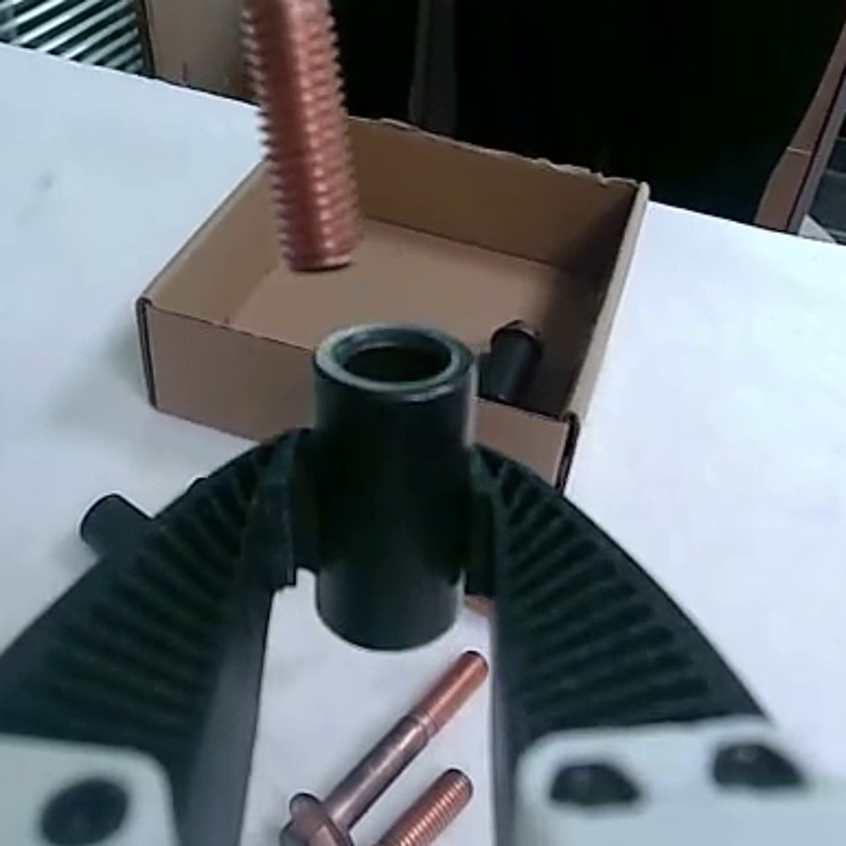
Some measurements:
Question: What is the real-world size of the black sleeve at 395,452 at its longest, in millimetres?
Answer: 45

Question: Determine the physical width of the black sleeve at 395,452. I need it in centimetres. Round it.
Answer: 2

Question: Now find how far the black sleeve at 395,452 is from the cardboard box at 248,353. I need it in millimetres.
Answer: 211

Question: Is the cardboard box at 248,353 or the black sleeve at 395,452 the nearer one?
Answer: black sleeve

